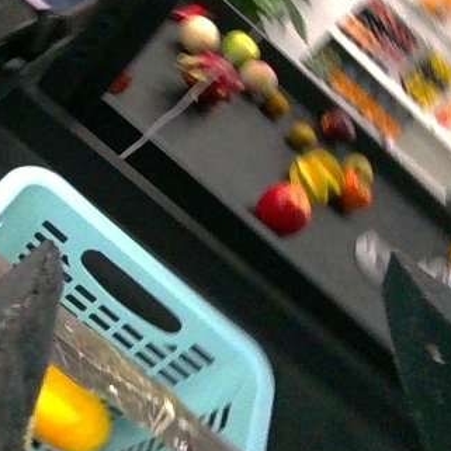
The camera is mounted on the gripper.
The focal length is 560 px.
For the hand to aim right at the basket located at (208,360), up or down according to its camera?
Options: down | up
down

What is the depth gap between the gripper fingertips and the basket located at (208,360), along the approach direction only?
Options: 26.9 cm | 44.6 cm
26.9 cm

